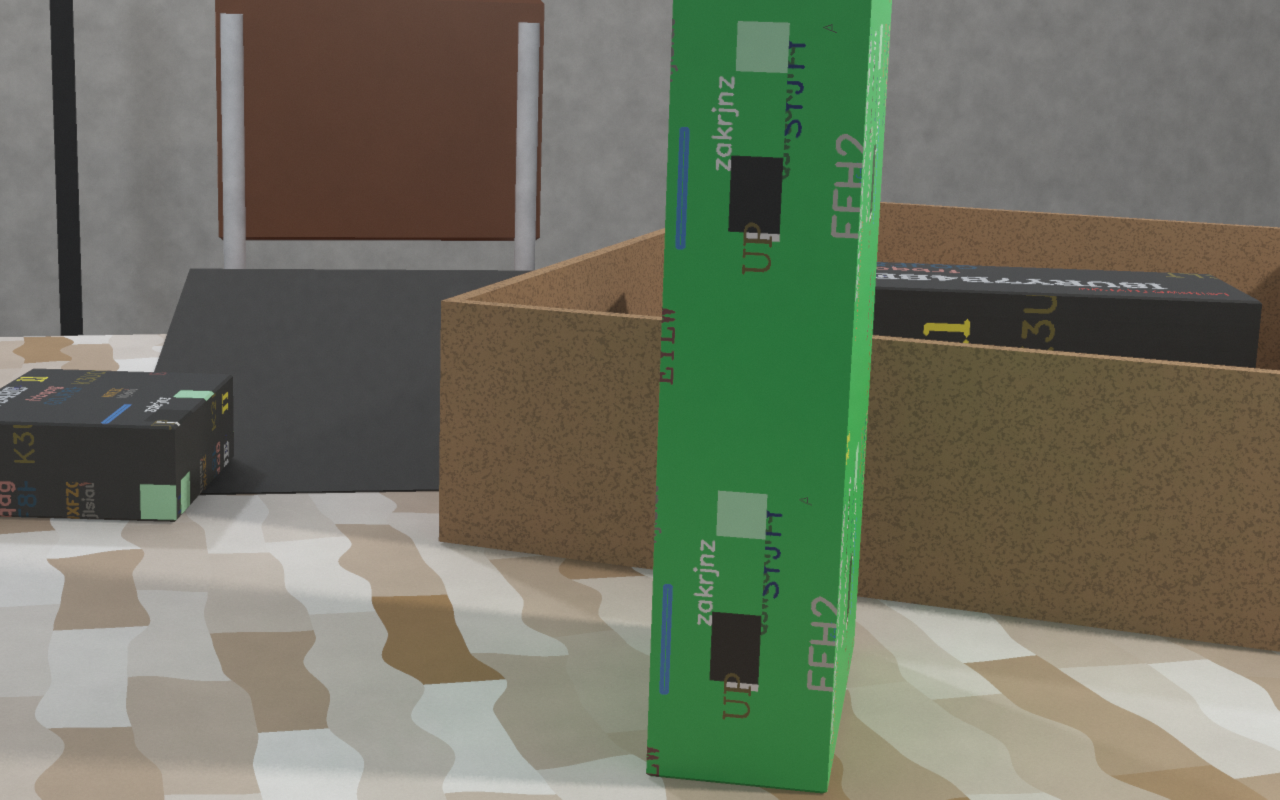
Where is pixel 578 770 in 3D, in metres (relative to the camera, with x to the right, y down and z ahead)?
(-0.013, 0.081, 0.406)

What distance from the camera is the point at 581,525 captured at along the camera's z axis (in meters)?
0.56

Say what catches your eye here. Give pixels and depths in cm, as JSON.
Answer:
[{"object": "box", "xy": [112, 443], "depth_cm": 57.8}]

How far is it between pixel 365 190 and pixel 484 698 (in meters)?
2.03

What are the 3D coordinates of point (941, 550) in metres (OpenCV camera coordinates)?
(0.085, 0.042, 0.521)

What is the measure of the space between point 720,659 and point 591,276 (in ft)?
0.95

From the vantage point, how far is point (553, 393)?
1.805 feet

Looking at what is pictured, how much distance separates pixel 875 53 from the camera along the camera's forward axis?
392 mm

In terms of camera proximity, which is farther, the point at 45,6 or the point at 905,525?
the point at 45,6

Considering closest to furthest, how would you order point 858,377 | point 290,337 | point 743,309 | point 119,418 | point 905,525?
1. point 743,309
2. point 858,377
3. point 905,525
4. point 119,418
5. point 290,337

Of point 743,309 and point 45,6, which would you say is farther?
point 45,6

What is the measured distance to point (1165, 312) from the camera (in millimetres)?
619

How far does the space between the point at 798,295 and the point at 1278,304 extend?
1.728 ft

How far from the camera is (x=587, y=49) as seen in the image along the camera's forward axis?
433.5 cm

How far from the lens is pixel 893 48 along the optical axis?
4.51m

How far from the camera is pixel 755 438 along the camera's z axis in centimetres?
38.4

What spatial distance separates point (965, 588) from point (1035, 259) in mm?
379

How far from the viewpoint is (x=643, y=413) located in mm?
542
